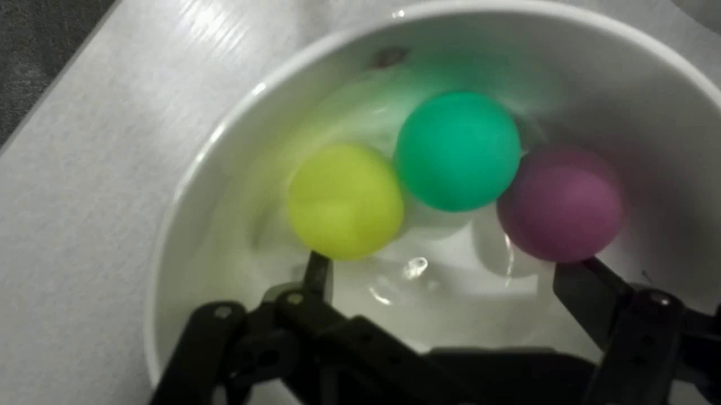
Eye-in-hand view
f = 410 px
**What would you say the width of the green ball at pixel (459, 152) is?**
About 4.0 centimetres

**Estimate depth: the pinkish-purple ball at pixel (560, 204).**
About 13.2 centimetres

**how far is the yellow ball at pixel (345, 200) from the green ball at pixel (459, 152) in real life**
About 4.0 centimetres

